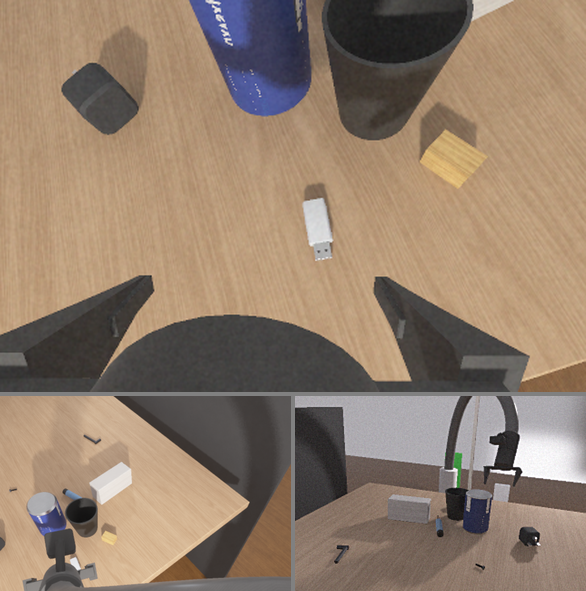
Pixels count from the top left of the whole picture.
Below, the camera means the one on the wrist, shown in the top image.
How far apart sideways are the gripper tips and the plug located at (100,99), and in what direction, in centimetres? 14.4 to the left
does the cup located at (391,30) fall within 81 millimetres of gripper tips No.
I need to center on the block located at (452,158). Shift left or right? right
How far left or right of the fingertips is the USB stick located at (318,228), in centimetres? 3.3 to the right
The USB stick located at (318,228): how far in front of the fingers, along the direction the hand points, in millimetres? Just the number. 88
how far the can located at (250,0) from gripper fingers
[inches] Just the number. 6.0
